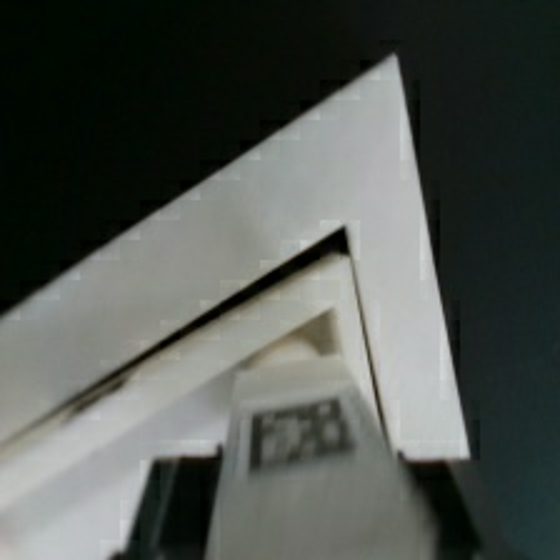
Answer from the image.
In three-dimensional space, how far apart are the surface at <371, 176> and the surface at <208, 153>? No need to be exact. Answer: ~6 cm
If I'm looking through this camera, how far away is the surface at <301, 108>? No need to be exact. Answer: ~13 cm
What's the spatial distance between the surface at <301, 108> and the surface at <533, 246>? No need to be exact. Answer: ~8 cm
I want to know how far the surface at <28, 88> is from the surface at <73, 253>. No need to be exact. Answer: ~4 cm
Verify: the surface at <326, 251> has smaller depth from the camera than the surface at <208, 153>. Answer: yes
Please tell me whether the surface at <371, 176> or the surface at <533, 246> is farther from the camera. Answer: the surface at <533, 246>
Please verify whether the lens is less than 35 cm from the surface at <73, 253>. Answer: yes
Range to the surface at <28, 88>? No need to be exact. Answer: ~14 cm
